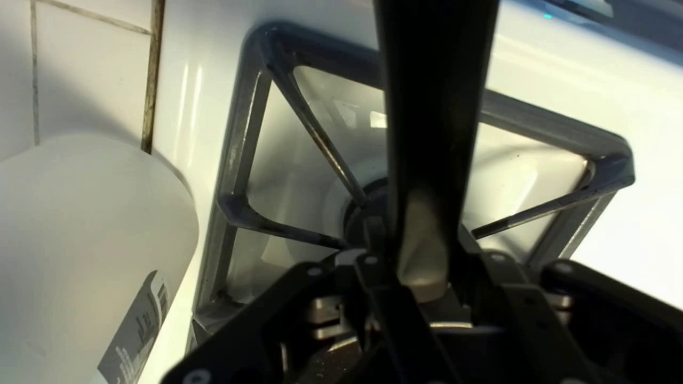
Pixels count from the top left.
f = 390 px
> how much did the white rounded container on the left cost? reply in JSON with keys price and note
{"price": null, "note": "can't tell the price from the photo"}
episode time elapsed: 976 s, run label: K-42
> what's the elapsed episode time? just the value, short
976 s
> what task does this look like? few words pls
Handling something over a stove burner
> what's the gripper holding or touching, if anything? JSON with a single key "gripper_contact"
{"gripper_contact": "appears to be a long black object, exact identity unclear"}
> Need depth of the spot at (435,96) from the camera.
The camera is 10.1 cm from the spot at (435,96).
